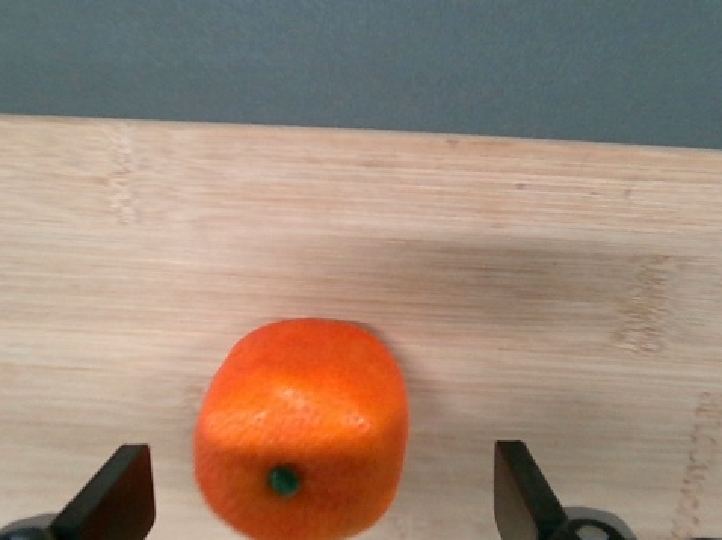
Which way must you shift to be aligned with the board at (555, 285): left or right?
It's right for the board at (555, 285).

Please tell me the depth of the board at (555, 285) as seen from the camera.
It's roughly 20.1 cm from the lens.

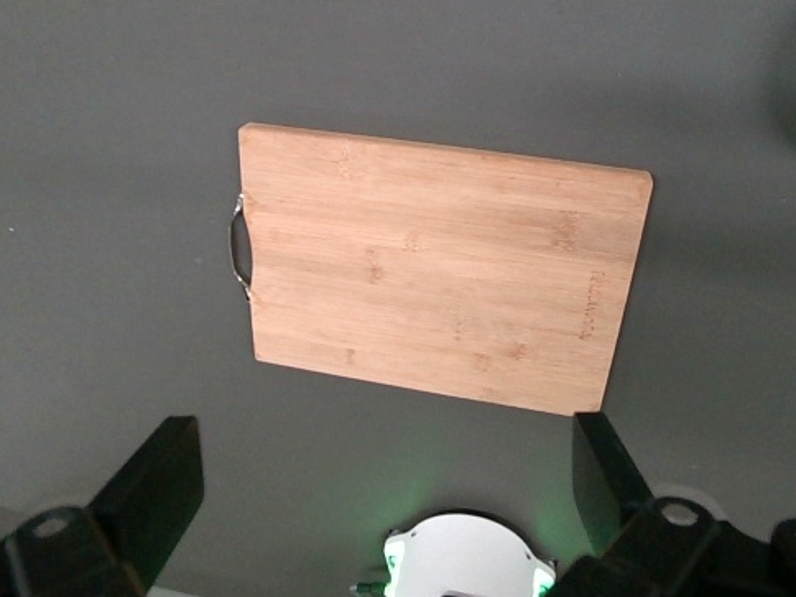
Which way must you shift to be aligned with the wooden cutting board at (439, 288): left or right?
It's right for the wooden cutting board at (439, 288).

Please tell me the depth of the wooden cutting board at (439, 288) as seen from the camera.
It's roughly 54.7 cm from the lens.

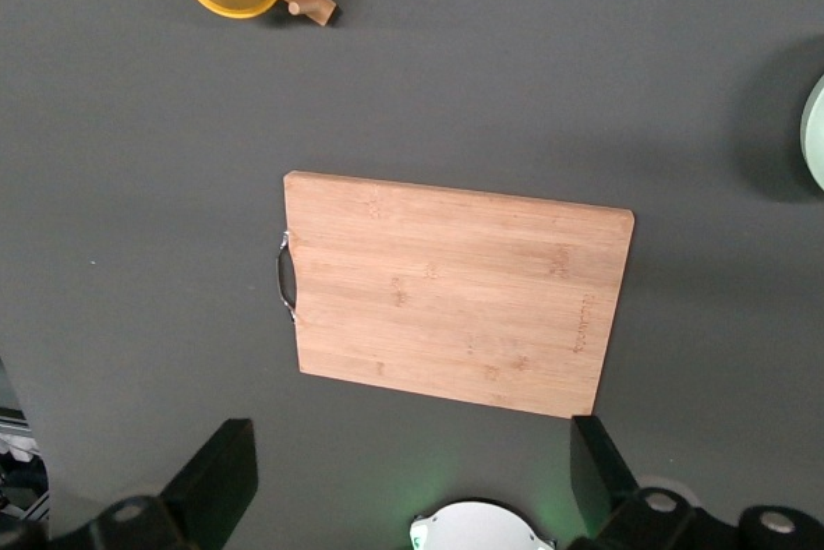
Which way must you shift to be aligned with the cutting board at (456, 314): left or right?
It's right for the cutting board.

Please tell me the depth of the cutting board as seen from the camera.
It's roughly 55.1 cm from the lens.

